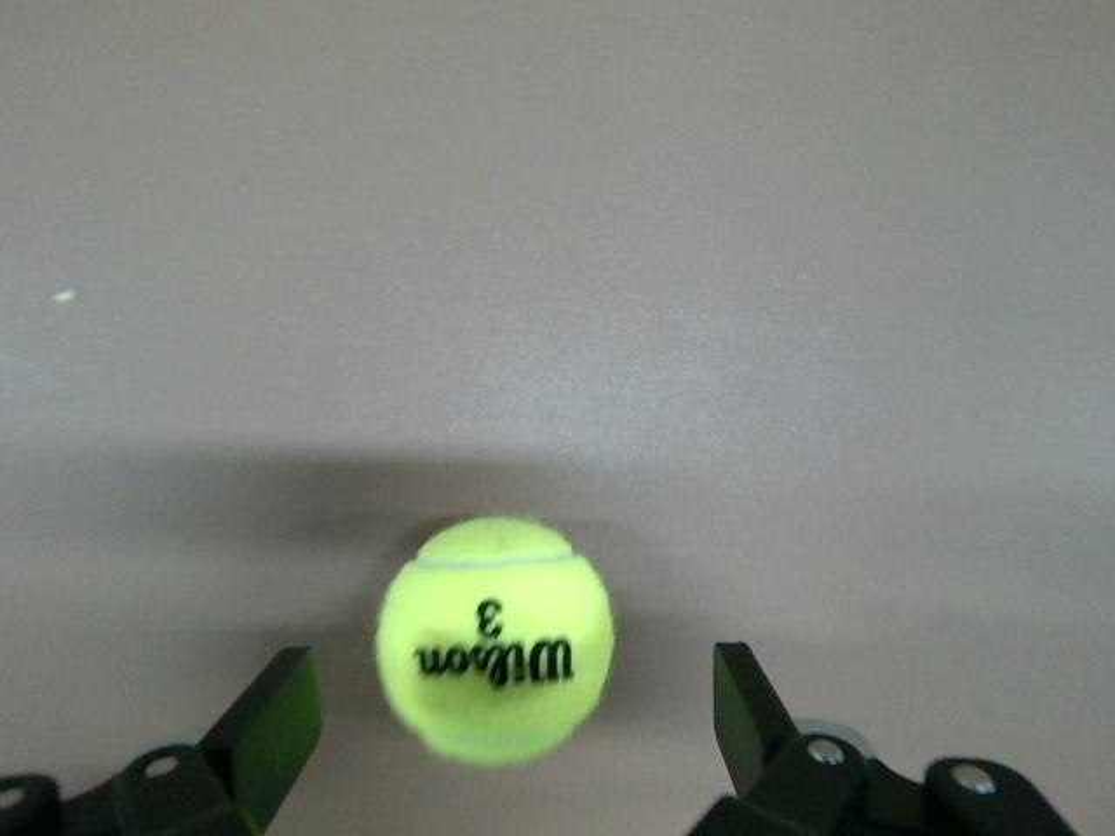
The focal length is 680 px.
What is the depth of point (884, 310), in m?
0.243
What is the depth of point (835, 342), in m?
0.241
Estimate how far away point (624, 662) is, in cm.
23.1
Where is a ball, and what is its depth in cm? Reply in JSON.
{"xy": [497, 640], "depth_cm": 16.8}
